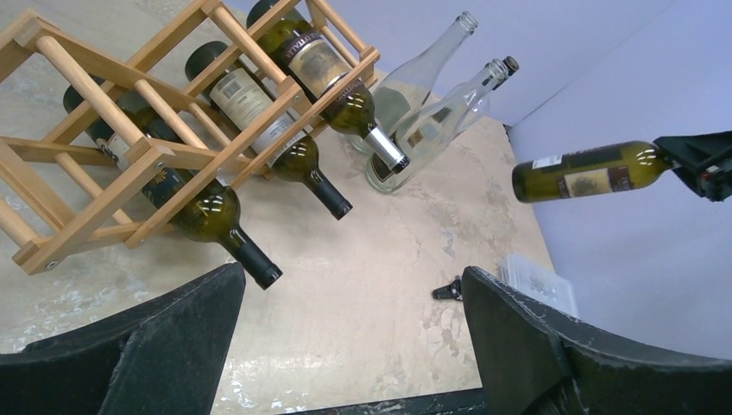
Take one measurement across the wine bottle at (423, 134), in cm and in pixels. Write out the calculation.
Real size ≈ 31.5 cm
Edge pixels: (370, 184), (509, 56)
Size in the image = √((509 - 370)² + (184 - 56)²) = 189 px
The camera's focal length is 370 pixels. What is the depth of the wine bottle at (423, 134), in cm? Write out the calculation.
Distance from the camera = focal length × real size / size in the image = 370 × 31.5 / 189 = 61.7 cm
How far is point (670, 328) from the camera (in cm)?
73.7
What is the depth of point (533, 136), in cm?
109.5
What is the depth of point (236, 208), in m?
0.426
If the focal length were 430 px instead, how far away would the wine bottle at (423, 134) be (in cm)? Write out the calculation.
Distance from the camera = focal length × real size / size in the image = 430 × 31.5 / 189 = 71.7 cm
